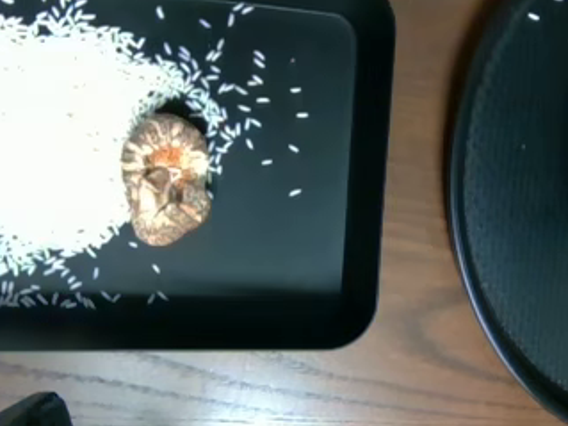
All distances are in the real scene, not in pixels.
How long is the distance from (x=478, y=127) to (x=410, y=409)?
0.568 ft

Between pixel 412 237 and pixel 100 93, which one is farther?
pixel 412 237

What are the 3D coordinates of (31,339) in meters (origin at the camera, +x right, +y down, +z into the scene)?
(-0.123, 0.062, 0.296)

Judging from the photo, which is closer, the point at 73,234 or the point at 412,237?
the point at 73,234

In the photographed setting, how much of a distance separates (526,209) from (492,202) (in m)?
0.023

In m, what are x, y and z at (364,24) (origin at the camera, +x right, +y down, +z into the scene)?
(0.044, -0.102, 0.309)

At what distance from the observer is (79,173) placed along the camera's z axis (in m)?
0.307

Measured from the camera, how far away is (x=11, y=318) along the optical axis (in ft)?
1.010

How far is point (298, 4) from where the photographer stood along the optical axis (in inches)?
12.16

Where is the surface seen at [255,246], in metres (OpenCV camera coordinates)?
(-0.015, 0.019, 0.322)

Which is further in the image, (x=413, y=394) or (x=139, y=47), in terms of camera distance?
(x=413, y=394)

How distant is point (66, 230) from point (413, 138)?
19.4 cm

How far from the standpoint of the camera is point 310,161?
1.053 ft

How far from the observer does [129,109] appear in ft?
1.007

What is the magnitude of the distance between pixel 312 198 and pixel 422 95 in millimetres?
87

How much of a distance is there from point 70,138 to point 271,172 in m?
0.103

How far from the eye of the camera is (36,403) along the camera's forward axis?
0.297 feet

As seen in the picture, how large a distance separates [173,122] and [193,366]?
134 mm

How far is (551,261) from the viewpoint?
0.342 meters

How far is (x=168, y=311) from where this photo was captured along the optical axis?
0.319 metres

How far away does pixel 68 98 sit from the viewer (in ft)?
0.996
